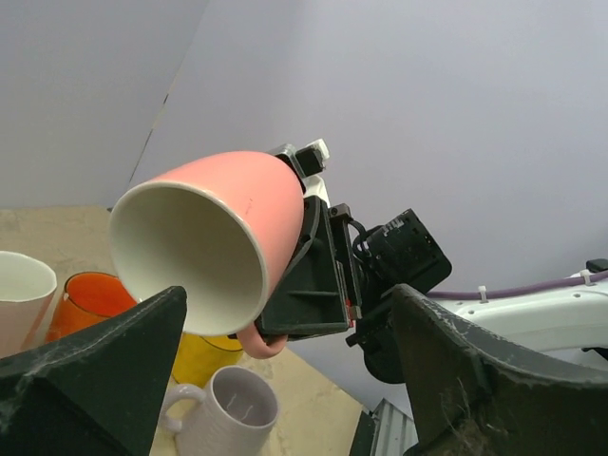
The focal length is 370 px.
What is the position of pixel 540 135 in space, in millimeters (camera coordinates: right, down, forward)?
(380, -158, 601)

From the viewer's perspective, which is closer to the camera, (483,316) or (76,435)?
(76,435)

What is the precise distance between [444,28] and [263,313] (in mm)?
643

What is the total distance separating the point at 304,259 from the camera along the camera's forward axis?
256 mm

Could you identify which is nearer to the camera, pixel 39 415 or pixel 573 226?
pixel 39 415

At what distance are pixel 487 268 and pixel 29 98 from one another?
2.644ft

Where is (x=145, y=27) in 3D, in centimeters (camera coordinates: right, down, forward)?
(-30.4, -38.1, 68.2)

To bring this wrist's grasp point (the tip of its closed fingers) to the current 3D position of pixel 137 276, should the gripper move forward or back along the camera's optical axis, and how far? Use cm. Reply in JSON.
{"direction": "forward", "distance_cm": 3.7}

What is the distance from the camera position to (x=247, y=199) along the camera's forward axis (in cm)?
16.8

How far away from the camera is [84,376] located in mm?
79

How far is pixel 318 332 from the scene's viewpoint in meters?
0.236

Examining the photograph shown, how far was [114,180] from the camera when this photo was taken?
2.709 ft

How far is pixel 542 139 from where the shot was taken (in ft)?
1.967

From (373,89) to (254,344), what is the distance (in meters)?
0.599

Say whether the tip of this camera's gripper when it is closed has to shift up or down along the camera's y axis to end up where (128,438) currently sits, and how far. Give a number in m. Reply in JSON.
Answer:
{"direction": "down", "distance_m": 0.032}

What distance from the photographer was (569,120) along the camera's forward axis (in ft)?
1.922

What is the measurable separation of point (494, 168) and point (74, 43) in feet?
2.378

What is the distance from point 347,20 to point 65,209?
663 millimetres

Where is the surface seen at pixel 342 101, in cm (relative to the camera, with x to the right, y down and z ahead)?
(6.4, -24.7, 69.9)

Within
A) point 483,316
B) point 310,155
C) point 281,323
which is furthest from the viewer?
point 483,316

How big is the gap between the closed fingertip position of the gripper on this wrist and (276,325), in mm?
62

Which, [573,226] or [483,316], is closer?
[483,316]

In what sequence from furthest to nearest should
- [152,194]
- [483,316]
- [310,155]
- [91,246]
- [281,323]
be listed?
[91,246] > [483,316] > [310,155] > [281,323] > [152,194]

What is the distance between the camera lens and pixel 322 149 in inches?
12.11

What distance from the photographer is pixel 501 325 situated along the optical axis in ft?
1.111

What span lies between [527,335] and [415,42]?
0.533 m

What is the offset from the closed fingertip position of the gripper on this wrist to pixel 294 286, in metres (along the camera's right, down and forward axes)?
(-0.001, 0.010, 0.084)
